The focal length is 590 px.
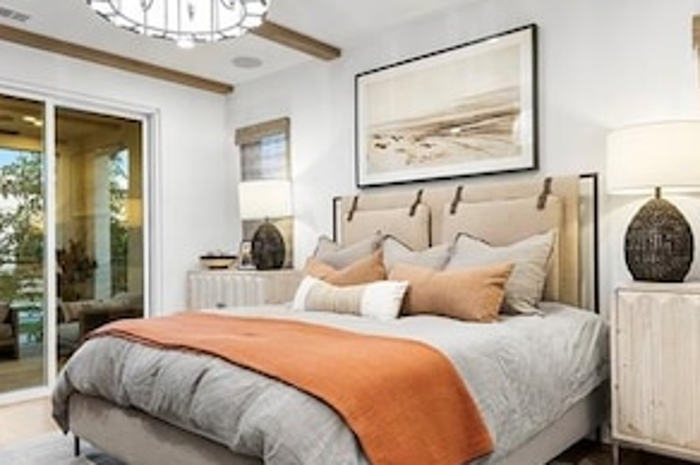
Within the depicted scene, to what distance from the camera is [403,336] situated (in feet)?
7.77

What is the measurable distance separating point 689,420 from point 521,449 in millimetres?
818

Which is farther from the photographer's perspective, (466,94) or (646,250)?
(466,94)

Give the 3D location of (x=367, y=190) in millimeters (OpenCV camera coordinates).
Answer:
(112, -305, 4508)

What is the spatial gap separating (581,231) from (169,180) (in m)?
3.44

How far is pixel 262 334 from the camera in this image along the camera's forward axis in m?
2.48

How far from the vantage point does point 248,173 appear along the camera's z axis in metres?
5.48

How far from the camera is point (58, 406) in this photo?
9.61 ft

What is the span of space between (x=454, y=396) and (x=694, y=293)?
1353 millimetres

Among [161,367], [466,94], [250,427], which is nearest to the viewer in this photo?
[250,427]

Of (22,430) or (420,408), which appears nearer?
(420,408)

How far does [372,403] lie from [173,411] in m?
0.83

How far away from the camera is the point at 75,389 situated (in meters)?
2.81

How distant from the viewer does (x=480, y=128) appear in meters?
3.92

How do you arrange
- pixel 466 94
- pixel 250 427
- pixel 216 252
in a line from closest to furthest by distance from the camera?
pixel 250 427, pixel 466 94, pixel 216 252

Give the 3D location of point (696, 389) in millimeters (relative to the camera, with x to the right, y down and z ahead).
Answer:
(1501, 698, 2638)

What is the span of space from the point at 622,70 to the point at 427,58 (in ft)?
4.22

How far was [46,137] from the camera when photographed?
438 centimetres

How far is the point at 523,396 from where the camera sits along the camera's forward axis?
7.64ft

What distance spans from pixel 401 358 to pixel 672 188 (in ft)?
5.72

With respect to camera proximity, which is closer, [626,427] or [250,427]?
[250,427]

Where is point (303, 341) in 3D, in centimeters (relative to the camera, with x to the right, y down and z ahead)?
(-20, 44, 230)

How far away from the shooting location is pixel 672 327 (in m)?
2.72
